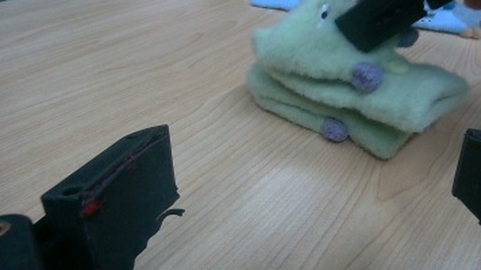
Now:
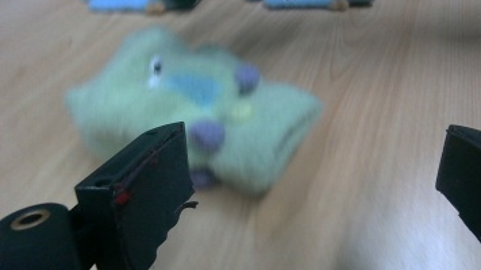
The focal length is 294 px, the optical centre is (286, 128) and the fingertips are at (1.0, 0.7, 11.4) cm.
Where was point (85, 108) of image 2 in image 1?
[267, 43]
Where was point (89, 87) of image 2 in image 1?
[272, 29]
